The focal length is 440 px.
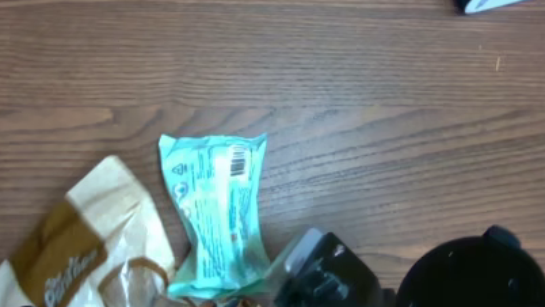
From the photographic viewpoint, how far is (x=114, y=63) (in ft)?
1.177

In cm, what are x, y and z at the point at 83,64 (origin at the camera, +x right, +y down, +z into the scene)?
(-15.1, -7.1, 35.5)

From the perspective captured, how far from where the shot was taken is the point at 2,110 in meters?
0.341

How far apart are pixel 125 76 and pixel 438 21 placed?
0.926 ft

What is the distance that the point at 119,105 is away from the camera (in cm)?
35.5

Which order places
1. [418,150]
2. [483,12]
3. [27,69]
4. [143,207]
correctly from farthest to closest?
[483,12] → [418,150] → [27,69] → [143,207]

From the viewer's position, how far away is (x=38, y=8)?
1.164ft

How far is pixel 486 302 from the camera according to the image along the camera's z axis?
0.156m

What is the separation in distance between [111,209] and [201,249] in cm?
7.1

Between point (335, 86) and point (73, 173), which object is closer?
point (73, 173)

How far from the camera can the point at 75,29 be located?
35.7cm

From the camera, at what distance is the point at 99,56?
357 mm

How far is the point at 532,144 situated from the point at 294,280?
0.991ft

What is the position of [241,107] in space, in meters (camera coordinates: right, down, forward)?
(-0.025, -0.037, 0.370)

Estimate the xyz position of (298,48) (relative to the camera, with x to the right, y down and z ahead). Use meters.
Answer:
(0.023, -0.090, 0.385)

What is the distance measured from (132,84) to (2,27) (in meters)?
0.109

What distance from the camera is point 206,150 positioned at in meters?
0.342

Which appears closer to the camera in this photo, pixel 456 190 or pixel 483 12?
pixel 456 190

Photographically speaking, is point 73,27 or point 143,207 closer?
point 143,207

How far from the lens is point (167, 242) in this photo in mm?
334

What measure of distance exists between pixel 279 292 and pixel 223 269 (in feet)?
0.307

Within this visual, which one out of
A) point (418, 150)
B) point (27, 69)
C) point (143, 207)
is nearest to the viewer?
point (143, 207)

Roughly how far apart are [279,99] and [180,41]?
0.095 m
